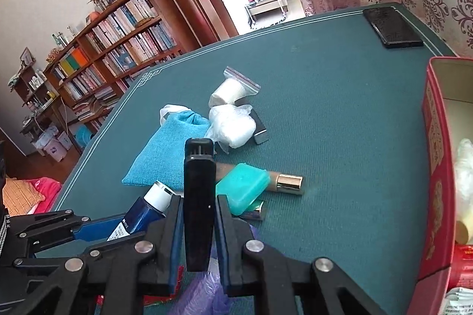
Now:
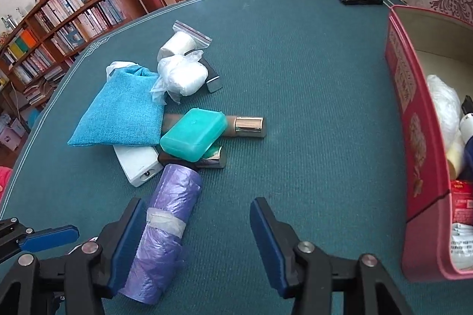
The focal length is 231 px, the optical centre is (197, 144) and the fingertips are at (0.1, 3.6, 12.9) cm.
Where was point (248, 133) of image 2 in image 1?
[288, 190]
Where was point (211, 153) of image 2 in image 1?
[253, 207]
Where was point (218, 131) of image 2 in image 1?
[261, 188]
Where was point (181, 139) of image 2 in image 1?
[228, 195]
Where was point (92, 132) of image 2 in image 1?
[146, 175]
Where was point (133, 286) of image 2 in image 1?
out of view
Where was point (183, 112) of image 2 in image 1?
[232, 163]
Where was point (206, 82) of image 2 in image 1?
[254, 135]
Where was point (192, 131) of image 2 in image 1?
[238, 188]
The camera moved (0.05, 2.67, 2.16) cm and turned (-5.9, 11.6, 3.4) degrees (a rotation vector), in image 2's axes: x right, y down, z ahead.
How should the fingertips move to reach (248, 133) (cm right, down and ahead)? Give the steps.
Same point in image 1: (288, 190)
Lens distortion: too large to triangulate
Depth ≈ 19.1 cm
Right of the camera = (x - centre x) × depth / focal length = (248 - 197) × 19.1 / 231 = 4.2 cm
Down from the camera = (y - centre y) × depth / focal length = (133 - 144) × 19.1 / 231 = -0.9 cm
From the fingertips = (right, down, depth) - fingertips = (4.2, -0.9, 19.1) - (0.1, 3.6, 12.9) = (4.1, -4.5, 6.2) cm
Between the fingers? no
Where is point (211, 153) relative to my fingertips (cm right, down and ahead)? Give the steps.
Same point in image 1: (253, 207)
Lens distortion: too large to triangulate
Depth ≈ 18.4 cm
Right of the camera = (x - centre x) × depth / focal length = (211 - 197) × 18.4 / 231 = 1.1 cm
Down from the camera = (y - centre y) × depth / focal length = (153 - 144) × 18.4 / 231 = 0.7 cm
From the fingertips = (right, down, depth) - fingertips = (1.1, 0.7, 18.4) - (0.1, 3.6, 12.9) = (1.0, -2.9, 5.5) cm
Between the fingers? no
